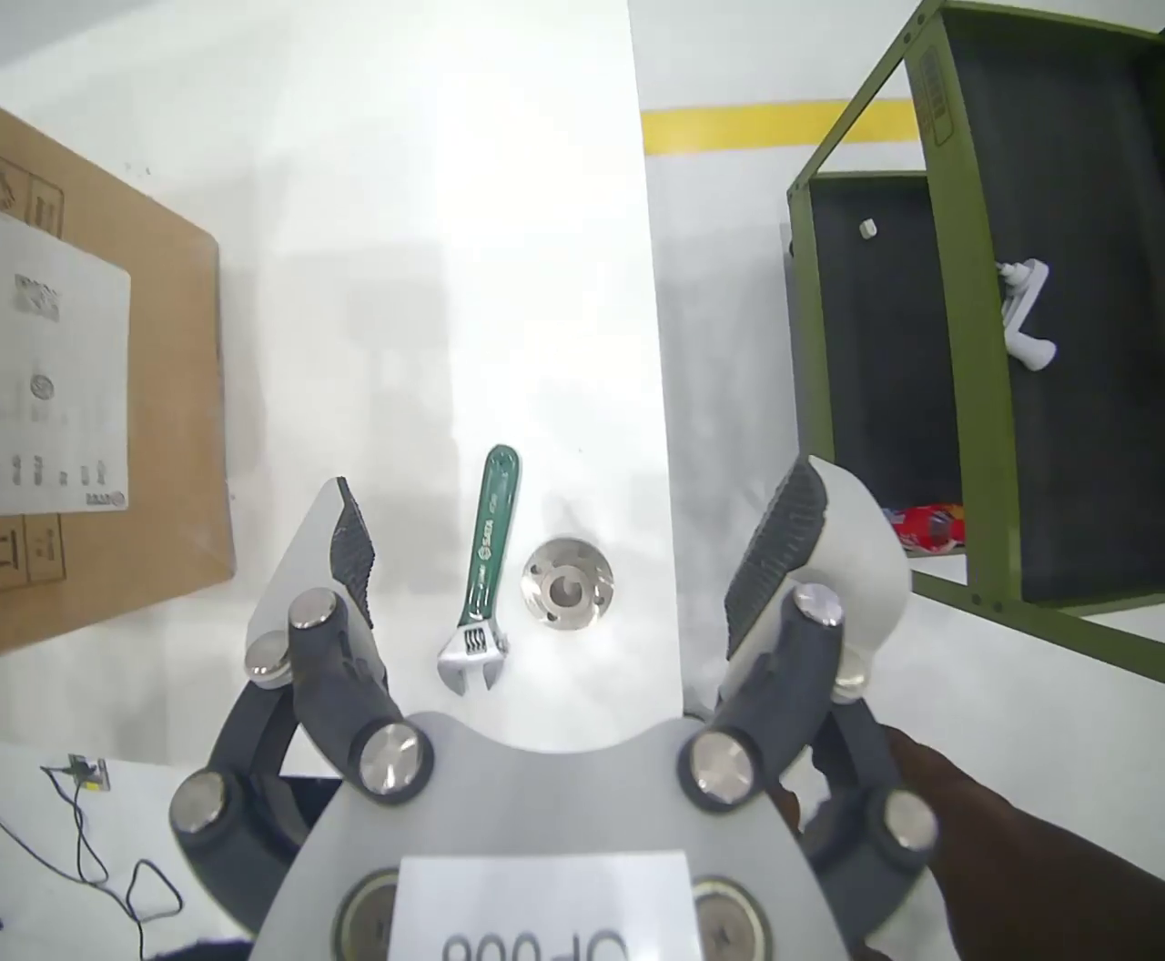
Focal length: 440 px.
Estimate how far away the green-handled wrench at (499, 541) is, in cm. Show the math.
Physical span ~ 15.4 cm
Opposite edges: (463, 693), (519, 460)
Span in the image = sqrt((519 - 463)**2 + (693 - 460)**2) = 240 px
Depth = focal length * physical span / span in the image = 440 * 15.4 / 240 = 28.2 cm
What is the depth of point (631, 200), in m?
0.266
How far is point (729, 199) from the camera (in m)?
0.868
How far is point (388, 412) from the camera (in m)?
0.284
